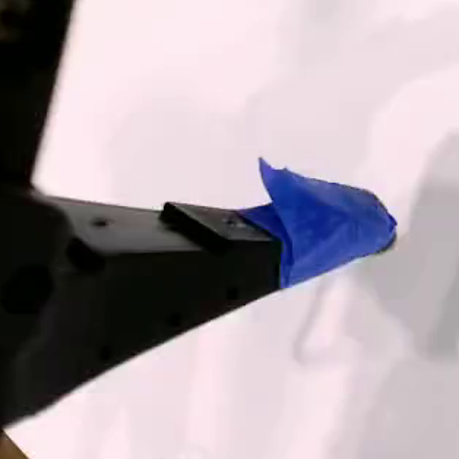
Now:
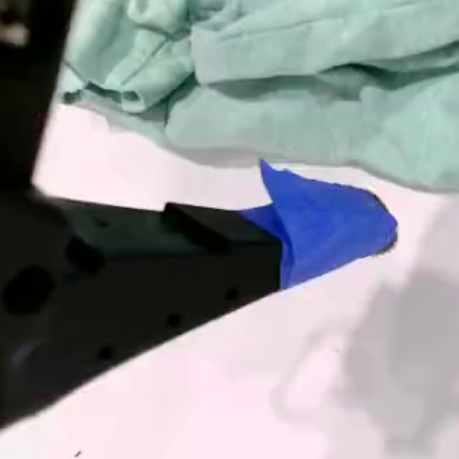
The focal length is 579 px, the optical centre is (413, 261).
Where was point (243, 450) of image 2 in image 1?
[386, 326]
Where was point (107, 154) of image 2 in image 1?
out of view
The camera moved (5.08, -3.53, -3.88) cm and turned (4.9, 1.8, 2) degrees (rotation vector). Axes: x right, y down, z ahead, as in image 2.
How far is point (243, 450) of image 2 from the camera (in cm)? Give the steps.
Match in image 1: (386, 326)
Lens distortion: small
With the camera's turn undone = (386, 326) rotated by (-4.9, -1.8, -2) degrees = (370, 378)
Shift in x = 370 - 243 = 127 px
Pixels from centre = 370 - 413 = -43 px
Depth = (focal length * move right - pixels from centre * move ahead) / shift = (579 * 5.08 - (-43) * (-3.88)) / 127 = (2941.32 - 166.84) / 127 = 2774.48 / 127 = 21.8 cm
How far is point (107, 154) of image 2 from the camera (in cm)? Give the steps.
Match in image 1: out of view, so can't triangulate
Depth ~ 26.1 cm
